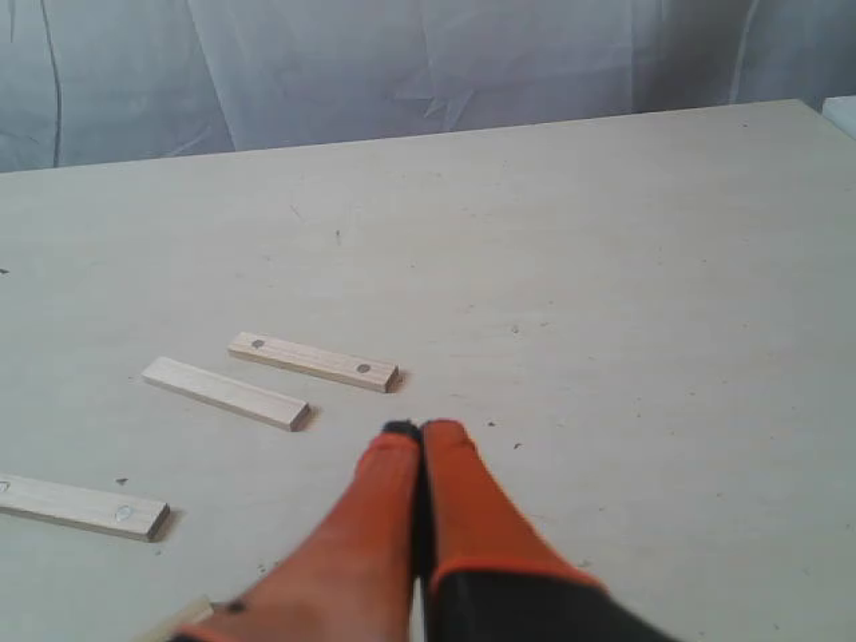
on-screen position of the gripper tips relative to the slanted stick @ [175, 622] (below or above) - Above.
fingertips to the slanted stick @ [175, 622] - Left 10cm, down 15cm, forward 11cm.
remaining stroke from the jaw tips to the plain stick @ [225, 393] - 24cm.
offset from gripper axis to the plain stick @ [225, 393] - Left 11cm, down 12cm.
